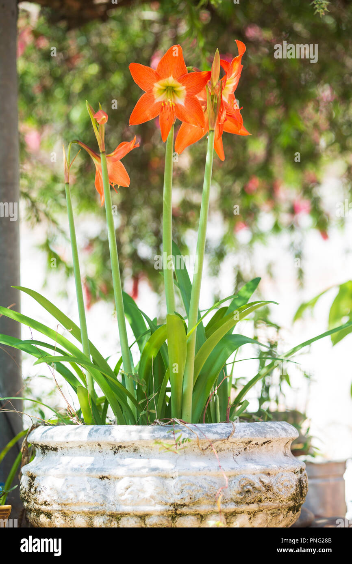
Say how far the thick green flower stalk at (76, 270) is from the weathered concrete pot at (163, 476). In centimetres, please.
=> approximately 34.9 cm
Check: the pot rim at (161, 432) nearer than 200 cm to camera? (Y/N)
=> Y
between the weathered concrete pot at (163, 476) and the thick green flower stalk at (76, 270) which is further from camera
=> the thick green flower stalk
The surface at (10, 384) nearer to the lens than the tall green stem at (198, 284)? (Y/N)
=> N
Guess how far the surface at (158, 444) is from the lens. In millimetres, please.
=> approximately 1049 mm
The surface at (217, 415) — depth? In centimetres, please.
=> approximately 122.7 cm
